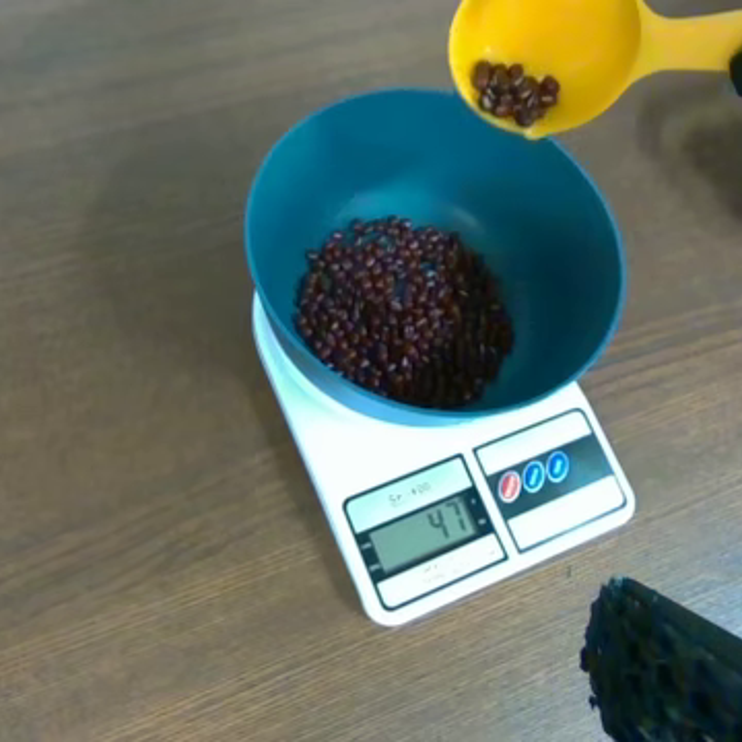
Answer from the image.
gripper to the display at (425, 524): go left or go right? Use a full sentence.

With the gripper as reference, the display at (425, 524) sits to the right.

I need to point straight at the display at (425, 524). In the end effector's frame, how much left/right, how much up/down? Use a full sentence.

It's 2.6 in right and 5.4 in down in the gripper's frame.

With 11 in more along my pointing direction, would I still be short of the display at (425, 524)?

nope

